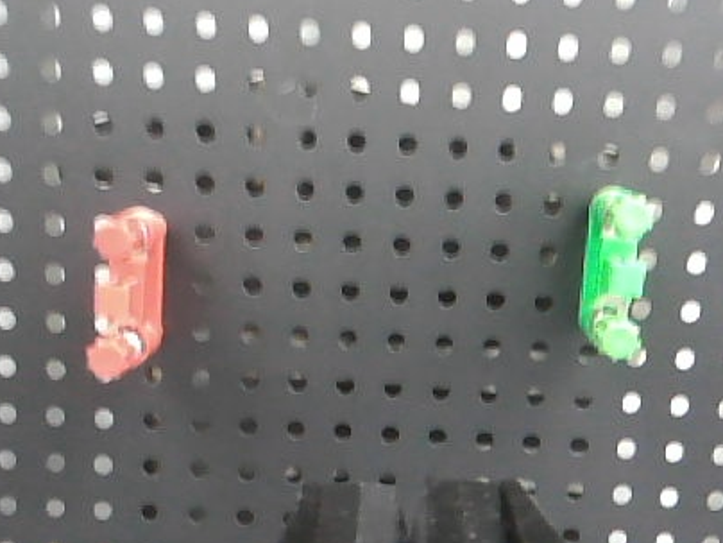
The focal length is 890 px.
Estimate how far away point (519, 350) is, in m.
0.302
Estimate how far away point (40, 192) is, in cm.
29.1
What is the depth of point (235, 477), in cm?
30.8
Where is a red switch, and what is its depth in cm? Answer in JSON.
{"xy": [129, 235], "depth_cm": 26.2}
